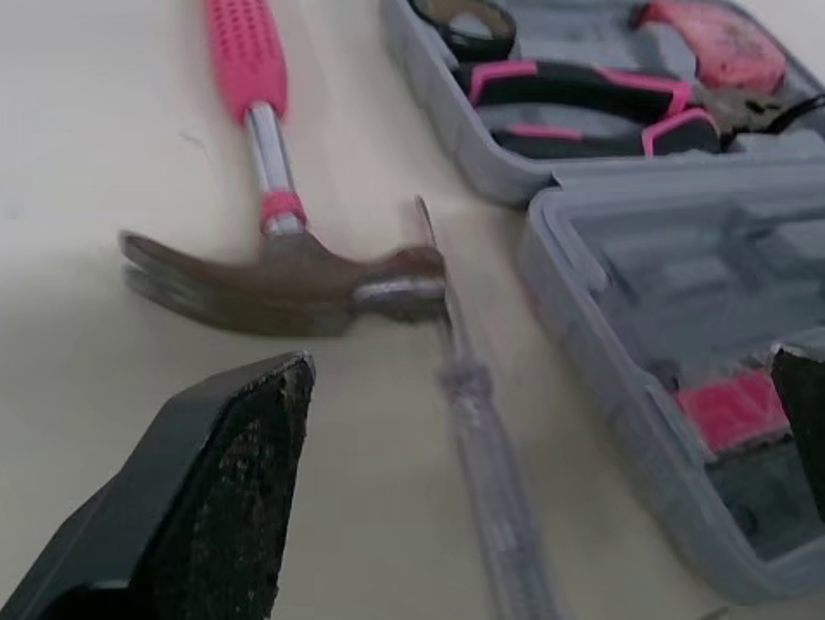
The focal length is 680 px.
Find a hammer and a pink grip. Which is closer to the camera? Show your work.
Hammer: pixel (301, 289), depth ≈ 16.1 cm
Pink grip: pixel (247, 56), depth ≈ 19.9 cm
Compare the depths: 16.1 < 19.9
Closer: hammer
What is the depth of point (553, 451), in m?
0.158
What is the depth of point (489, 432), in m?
0.156
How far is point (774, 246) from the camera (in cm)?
22.5
